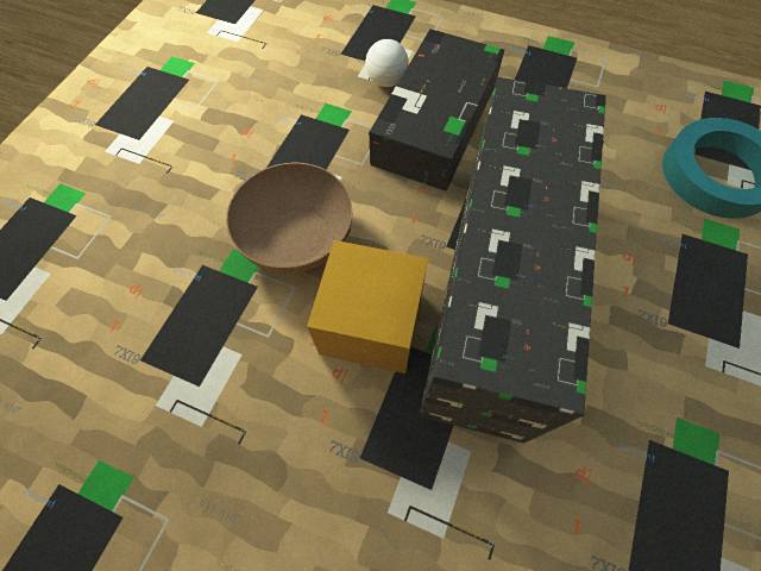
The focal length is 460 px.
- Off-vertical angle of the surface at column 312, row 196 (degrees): 45
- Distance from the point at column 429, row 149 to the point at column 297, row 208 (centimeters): 14.5
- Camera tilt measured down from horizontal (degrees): 64
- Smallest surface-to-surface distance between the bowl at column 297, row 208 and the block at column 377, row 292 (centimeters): 0.7
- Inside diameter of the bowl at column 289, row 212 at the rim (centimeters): 11.3
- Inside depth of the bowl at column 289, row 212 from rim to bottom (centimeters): 4.1
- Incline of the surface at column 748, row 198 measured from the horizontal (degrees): 2
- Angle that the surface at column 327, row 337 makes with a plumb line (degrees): 0
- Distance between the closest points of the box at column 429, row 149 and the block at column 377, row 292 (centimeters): 12.3
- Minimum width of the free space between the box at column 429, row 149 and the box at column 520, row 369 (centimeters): 1.7
